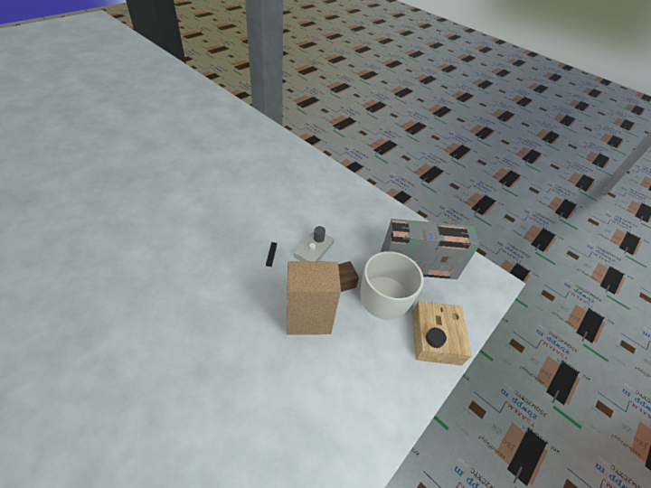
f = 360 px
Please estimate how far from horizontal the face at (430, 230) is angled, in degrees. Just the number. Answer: 0
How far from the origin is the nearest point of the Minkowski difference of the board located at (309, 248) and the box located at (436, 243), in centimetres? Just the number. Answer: 10.3
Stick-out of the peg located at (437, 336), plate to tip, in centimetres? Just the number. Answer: 1.2
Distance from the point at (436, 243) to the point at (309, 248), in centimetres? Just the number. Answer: 25.4
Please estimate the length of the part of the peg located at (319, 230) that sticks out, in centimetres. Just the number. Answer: 2.6
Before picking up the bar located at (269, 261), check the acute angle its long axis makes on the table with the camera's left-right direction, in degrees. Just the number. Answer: 84
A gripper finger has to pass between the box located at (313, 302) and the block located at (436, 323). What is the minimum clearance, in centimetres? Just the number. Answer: 15.4
